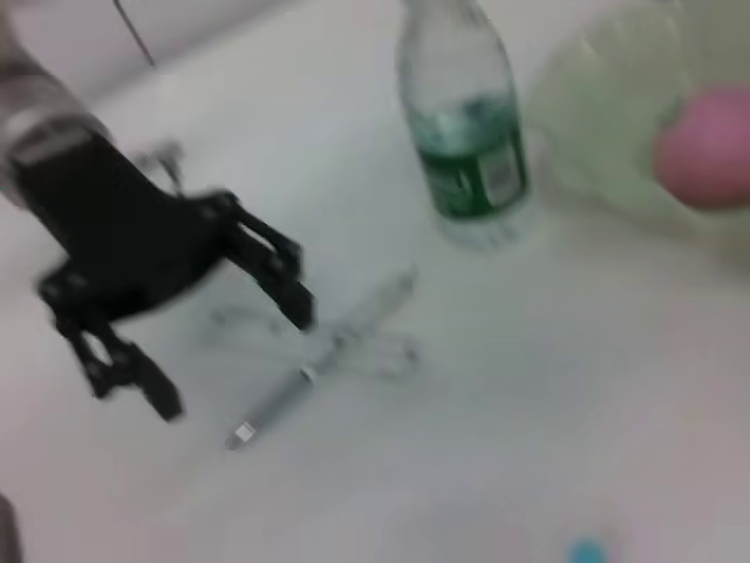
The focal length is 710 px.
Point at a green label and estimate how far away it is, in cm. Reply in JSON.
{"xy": [472, 187], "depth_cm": 38.5}
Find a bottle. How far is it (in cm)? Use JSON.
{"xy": [457, 87], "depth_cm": 34.9}
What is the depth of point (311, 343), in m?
0.420
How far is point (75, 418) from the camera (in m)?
0.439
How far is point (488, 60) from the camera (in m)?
0.348
